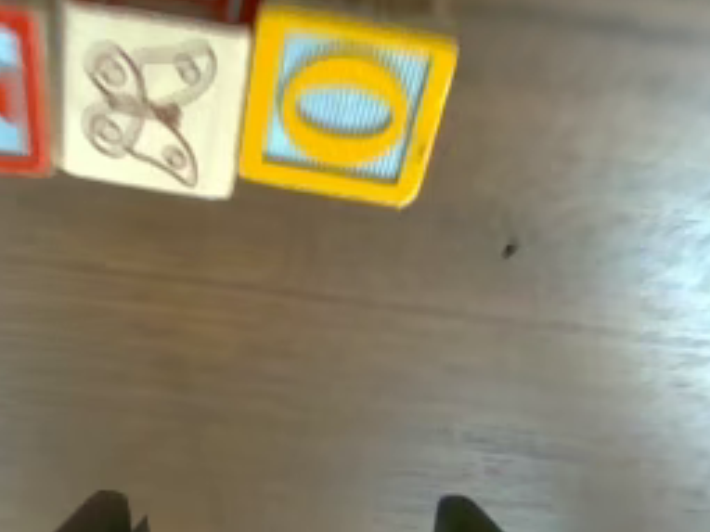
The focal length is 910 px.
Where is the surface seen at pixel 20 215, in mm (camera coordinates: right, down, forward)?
(-72, -11, 188)

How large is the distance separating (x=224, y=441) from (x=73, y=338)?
0.154 ft

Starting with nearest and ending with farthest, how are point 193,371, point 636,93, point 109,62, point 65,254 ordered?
point 109,62 < point 636,93 < point 65,254 < point 193,371

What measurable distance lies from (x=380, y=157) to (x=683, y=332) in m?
0.097

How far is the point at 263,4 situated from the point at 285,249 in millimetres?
71

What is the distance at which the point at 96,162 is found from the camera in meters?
0.145

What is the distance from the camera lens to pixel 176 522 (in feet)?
0.811

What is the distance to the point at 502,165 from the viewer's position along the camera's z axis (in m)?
0.181

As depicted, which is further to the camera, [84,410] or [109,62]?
[84,410]

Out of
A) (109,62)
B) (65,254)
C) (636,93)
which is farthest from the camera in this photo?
(65,254)

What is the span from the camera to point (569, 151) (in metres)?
0.180

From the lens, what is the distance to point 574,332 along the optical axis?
0.207m

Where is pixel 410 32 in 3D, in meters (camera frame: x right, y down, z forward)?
(0.008, -0.035, 0.134)

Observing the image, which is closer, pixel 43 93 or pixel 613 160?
pixel 43 93

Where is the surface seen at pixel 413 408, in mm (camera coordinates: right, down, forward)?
(13, 34, 221)

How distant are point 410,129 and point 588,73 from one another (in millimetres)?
46

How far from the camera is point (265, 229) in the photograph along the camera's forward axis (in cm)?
19.0

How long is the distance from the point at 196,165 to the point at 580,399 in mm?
118

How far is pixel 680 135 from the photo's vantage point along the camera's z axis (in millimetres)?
178

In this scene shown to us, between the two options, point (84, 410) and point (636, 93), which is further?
point (84, 410)

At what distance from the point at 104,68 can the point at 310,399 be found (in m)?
0.108

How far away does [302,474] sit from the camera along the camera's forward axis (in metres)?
0.236

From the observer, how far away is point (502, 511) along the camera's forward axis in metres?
0.243
